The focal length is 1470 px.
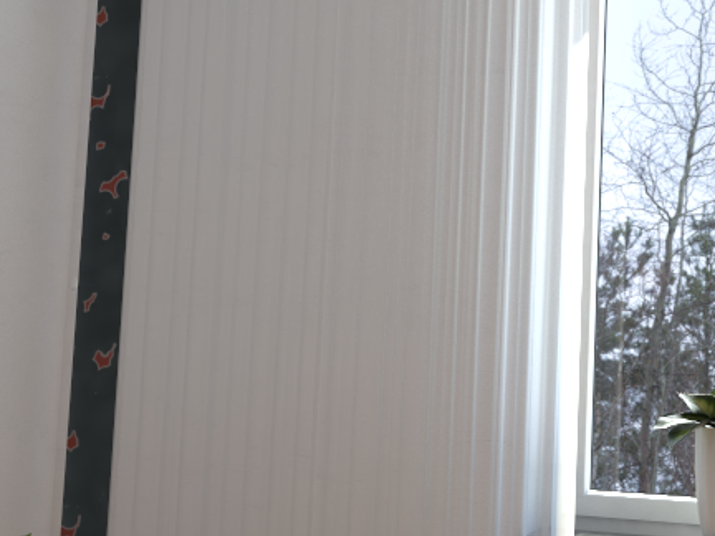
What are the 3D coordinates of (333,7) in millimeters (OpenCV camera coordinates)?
(-53, -569, 3189)

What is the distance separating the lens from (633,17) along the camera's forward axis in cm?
332

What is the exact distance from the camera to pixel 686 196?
325 centimetres

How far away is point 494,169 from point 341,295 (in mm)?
416

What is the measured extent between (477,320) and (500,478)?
12.7 inches

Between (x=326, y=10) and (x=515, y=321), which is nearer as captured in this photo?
(x=515, y=321)

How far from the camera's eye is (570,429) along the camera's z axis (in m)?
2.93

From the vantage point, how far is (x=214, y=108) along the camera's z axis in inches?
128

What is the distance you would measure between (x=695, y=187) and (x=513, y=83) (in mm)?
500

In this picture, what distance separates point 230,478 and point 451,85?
96 cm

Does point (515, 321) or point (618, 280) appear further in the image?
point (618, 280)

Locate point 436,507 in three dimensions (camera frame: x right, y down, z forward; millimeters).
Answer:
(159, 486, 3004)

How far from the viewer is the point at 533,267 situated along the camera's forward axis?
9.81 feet

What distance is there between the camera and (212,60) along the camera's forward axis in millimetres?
3263

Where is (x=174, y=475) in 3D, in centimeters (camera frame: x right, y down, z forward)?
(-40, 45, 321)

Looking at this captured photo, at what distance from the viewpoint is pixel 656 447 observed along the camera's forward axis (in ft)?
10.5

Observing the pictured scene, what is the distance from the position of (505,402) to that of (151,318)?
815 mm

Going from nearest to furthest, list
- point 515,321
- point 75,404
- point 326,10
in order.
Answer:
point 515,321 → point 326,10 → point 75,404

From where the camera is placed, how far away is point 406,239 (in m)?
3.11

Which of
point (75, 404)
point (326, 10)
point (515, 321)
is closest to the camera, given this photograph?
point (515, 321)

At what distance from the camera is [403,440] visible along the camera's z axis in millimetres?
3037

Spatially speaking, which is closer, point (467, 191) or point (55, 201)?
point (467, 191)

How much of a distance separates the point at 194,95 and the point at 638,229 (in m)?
1.03
